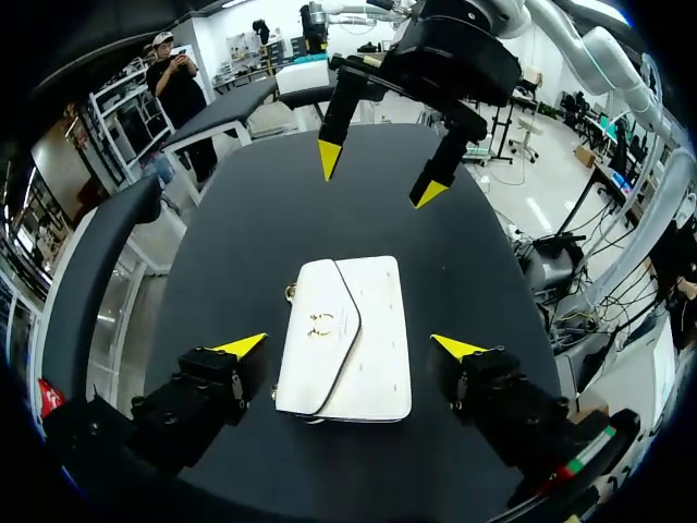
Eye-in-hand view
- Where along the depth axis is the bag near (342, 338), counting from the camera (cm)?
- It's about 22 cm away.
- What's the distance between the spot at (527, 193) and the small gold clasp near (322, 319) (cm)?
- About 232 cm.
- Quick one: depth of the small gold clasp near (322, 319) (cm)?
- About 24 cm.
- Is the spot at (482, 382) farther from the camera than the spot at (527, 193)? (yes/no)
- no
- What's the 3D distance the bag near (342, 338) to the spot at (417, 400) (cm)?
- Around 14 cm, point to point.
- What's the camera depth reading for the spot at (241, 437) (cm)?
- 22 cm from the camera.
